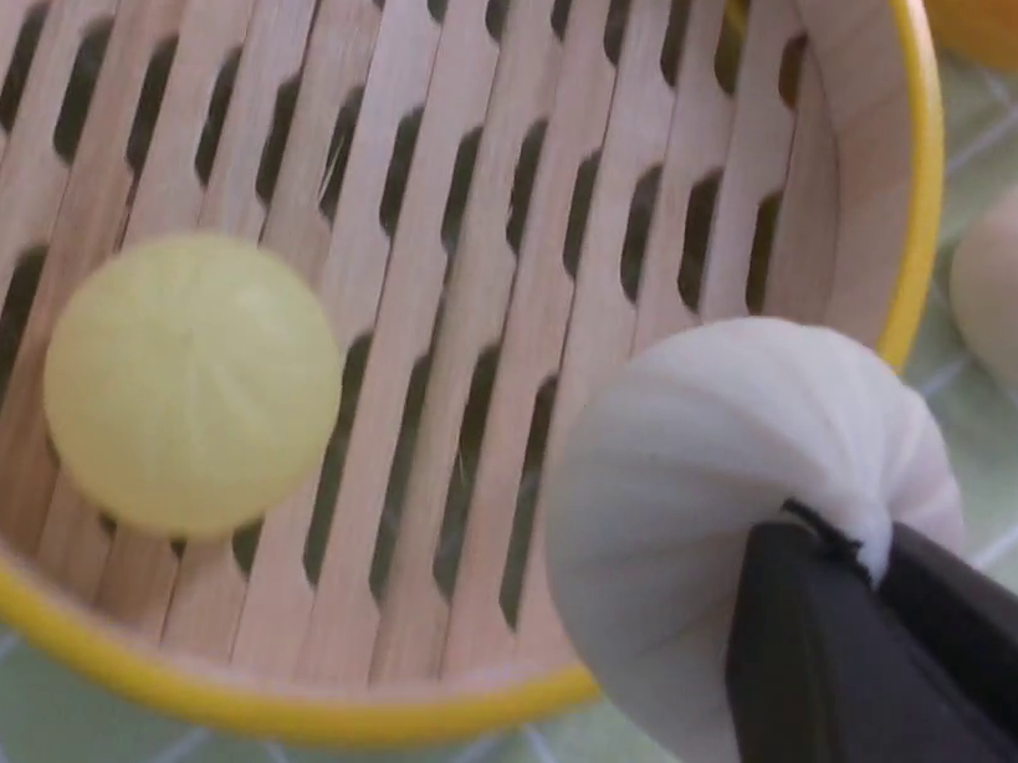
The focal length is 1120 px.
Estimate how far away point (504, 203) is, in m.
0.249
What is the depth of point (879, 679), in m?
0.089
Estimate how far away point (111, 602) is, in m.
0.222
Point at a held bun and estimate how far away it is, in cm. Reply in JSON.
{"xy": [709, 465], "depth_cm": 10.7}
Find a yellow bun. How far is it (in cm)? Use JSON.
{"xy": [192, 384], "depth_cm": 20.1}
